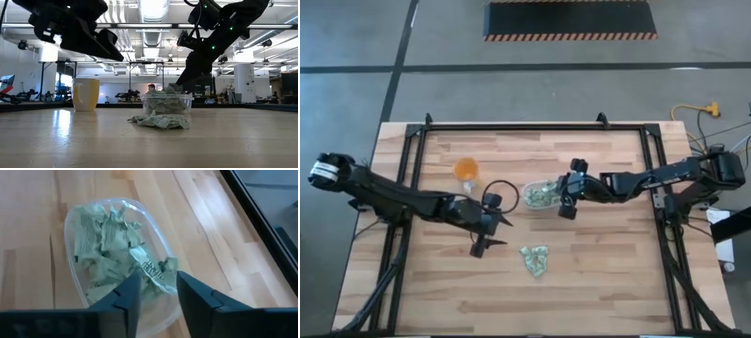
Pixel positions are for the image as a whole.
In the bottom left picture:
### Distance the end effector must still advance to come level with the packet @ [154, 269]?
3.7 centimetres more.

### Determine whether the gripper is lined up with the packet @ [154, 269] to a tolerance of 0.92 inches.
yes

